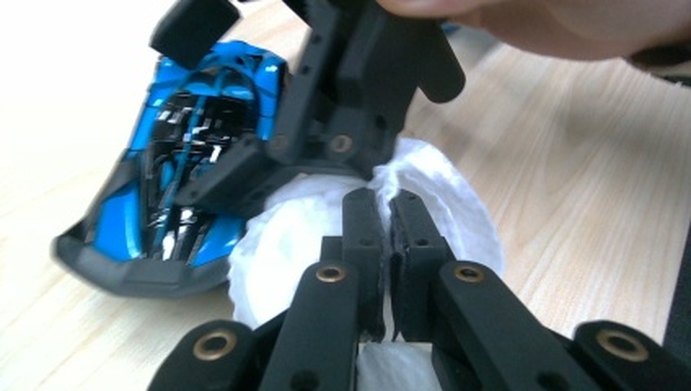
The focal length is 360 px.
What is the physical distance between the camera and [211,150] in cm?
14.6

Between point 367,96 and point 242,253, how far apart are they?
5.7 cm

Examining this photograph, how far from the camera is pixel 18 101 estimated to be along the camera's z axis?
18.9 cm

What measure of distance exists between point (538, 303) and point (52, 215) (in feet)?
0.744

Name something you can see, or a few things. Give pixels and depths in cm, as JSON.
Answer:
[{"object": "light wooden counter", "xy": [569, 178], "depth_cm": 20.2}, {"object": "crumpled white wipe", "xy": [457, 202], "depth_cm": 9.9}]

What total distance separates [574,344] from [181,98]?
6.54 inches

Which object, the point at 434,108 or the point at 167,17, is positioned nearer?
the point at 167,17

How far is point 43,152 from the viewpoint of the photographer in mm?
175

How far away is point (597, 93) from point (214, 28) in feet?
0.808

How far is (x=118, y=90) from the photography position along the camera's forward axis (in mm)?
199

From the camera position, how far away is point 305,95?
10.5cm

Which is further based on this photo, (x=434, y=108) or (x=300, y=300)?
(x=434, y=108)

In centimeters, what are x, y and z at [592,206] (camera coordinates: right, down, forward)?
(13.6, 0.6, 19.4)

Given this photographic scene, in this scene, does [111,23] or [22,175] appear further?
[111,23]

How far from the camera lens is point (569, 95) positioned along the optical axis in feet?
0.775

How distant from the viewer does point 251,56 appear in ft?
0.644

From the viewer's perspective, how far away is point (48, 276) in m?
0.147

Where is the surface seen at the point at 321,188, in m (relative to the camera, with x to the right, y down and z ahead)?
(-0.007, -0.002, 0.103)
